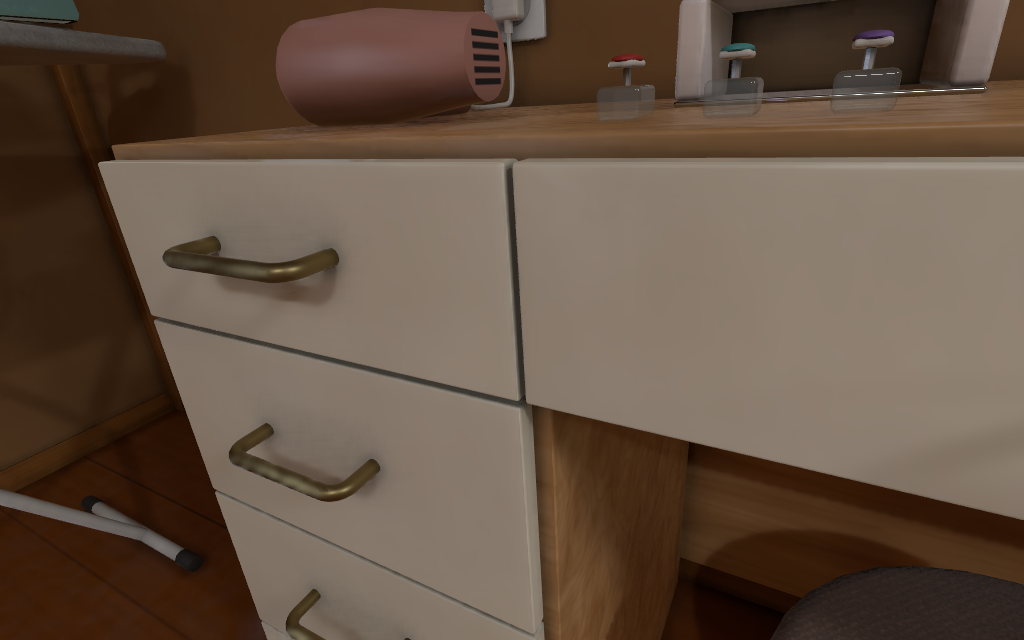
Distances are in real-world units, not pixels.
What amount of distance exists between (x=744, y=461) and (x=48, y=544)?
4.241ft

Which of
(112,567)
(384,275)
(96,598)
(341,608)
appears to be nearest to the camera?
(384,275)

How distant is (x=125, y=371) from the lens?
53.74 inches

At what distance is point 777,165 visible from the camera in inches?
6.59

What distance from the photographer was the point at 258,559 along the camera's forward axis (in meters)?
0.477

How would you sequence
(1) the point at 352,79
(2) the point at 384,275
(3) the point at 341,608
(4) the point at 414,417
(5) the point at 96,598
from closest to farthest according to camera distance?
(2) the point at 384,275 < (4) the point at 414,417 < (1) the point at 352,79 < (3) the point at 341,608 < (5) the point at 96,598

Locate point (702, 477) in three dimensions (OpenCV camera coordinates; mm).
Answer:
(278, 230, 769)

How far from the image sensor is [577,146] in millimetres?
212

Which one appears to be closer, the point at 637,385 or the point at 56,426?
the point at 637,385

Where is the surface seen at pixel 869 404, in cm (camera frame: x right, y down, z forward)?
(12.2, 2.9, 18.1)

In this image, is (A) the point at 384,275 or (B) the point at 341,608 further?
(B) the point at 341,608

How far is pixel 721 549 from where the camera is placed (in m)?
0.800

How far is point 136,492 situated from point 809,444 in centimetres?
139.0

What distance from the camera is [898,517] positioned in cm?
65.6

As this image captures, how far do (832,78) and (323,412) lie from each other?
0.455 meters

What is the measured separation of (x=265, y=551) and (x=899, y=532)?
0.733m

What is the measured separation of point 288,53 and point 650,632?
749mm

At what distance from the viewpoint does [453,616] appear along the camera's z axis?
35.7 cm

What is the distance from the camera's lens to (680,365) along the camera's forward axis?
0.684ft

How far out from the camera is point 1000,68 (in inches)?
19.00

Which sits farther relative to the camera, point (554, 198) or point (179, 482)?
point (179, 482)

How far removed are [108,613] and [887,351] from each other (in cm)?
117.1

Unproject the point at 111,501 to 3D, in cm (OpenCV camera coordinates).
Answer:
(-86.7, 39.3, 114.2)
